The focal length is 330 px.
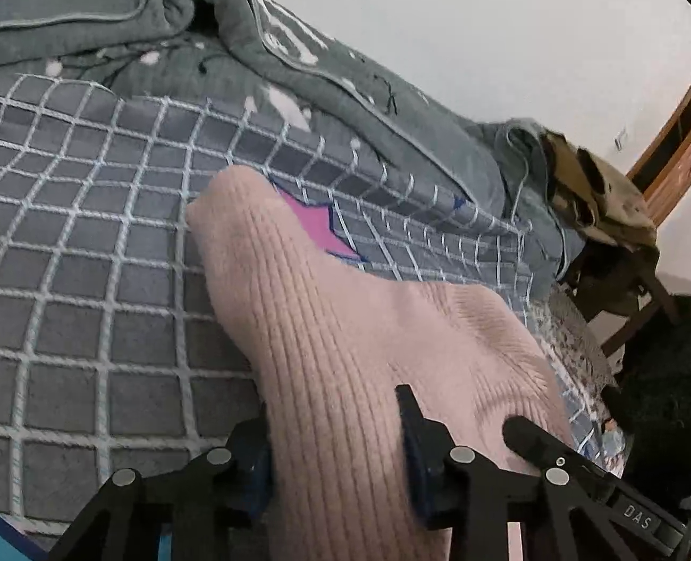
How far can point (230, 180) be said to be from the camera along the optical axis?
0.168 meters

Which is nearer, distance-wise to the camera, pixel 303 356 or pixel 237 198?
pixel 303 356

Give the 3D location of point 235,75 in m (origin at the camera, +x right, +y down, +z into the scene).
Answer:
(-0.113, -0.221, 0.284)

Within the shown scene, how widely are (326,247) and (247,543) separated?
0.820 ft

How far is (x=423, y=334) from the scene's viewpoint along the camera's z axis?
19.1 cm

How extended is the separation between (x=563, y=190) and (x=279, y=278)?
62.8 centimetres

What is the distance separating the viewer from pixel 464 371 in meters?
0.178

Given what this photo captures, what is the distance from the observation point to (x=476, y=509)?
5.5 centimetres

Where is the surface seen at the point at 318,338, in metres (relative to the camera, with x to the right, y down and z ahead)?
(-0.009, 0.020, 0.110)

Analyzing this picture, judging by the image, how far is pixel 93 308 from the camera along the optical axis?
135mm

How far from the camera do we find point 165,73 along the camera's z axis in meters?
0.237

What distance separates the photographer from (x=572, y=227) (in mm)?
572

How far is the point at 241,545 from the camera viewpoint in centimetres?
9.7

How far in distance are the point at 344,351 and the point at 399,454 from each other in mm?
39

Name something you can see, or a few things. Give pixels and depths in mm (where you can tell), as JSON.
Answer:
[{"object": "pink ribbed knit garment", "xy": [345, 345], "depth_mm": 111}, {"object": "dark bag", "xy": [680, 377]}, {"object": "rumpled grey blanket", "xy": [249, 48], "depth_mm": 286}, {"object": "grey checked bed cover", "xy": [52, 271]}]

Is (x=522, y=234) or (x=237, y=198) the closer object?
(x=237, y=198)

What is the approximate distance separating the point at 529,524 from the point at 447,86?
892 mm

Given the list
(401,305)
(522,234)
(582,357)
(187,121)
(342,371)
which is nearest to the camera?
(342,371)
